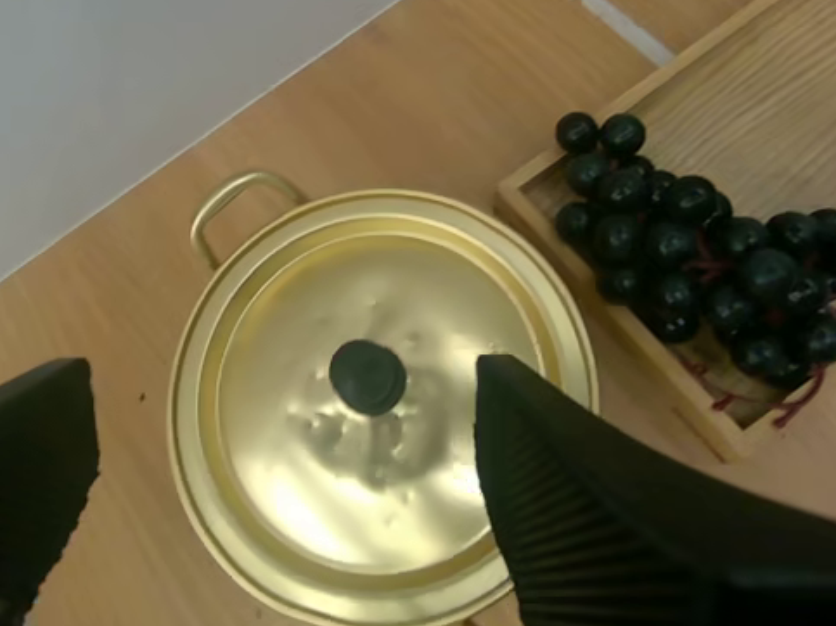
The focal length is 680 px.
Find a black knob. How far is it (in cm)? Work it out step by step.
Location: (367, 376)
Edges: (343, 400), (392, 351)
Size in pixels = sqrt((392 - 343)^2 + (400 - 351)^2) = 69 px
True size ≈ 2.5 cm
Depth = focal length * true size / size in pixels = 680 * 2.5 / 69 = 24.6 cm
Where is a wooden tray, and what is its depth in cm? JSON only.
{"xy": [776, 108], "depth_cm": 34.5}
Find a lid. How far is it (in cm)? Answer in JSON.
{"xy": [326, 384], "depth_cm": 26.7}
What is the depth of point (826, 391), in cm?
29.8
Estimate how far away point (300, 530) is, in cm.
25.3
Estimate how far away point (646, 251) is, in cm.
29.1
